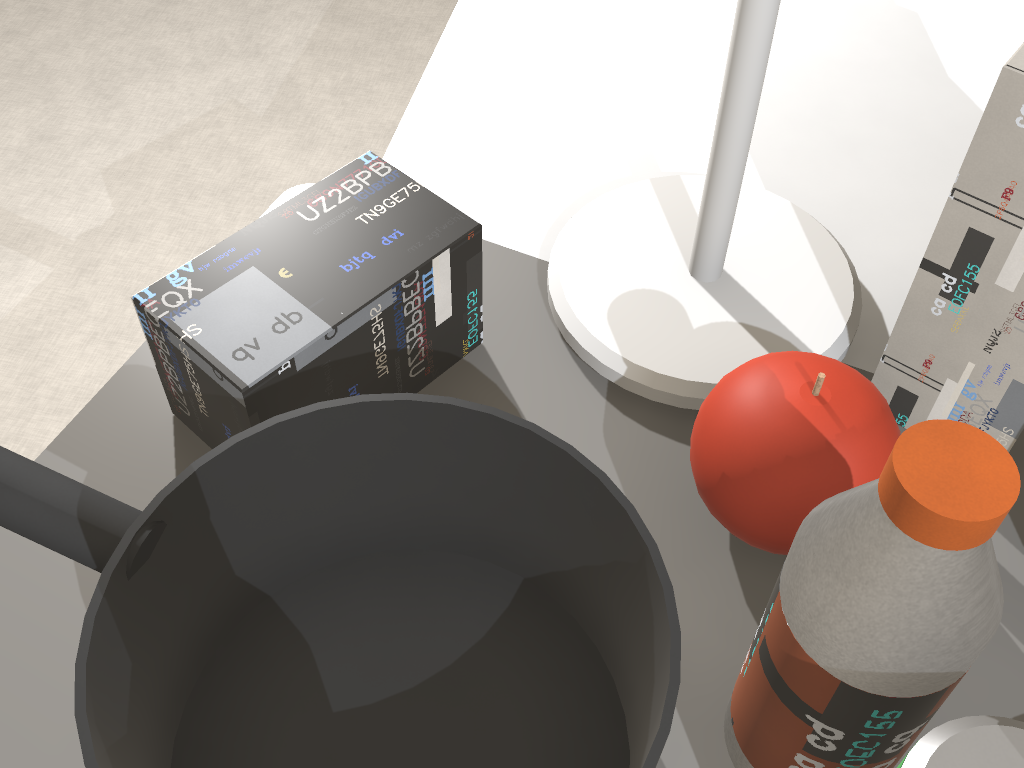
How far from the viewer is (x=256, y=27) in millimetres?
1902

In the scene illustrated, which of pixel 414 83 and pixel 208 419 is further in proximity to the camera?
pixel 414 83

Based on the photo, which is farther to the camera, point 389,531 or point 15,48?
point 15,48

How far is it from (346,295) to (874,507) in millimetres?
222

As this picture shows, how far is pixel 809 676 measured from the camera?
31.2cm

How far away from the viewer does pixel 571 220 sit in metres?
0.54

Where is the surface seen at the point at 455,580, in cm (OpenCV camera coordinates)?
(-2.2, 7.6, 42.7)

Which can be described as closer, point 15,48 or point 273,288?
point 273,288

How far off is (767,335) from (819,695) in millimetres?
211

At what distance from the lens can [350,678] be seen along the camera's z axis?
40.1 centimetres

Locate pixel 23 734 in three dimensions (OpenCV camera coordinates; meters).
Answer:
(-0.172, 0.124, 0.390)

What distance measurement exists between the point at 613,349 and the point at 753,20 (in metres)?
0.15

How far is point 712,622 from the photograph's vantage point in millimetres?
422

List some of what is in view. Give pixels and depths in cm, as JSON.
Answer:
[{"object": "bottle", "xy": [878, 608], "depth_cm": 28.3}]

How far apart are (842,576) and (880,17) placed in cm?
50.7

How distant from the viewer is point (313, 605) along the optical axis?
1.377 ft

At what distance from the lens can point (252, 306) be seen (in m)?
0.42

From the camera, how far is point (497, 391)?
1.616ft
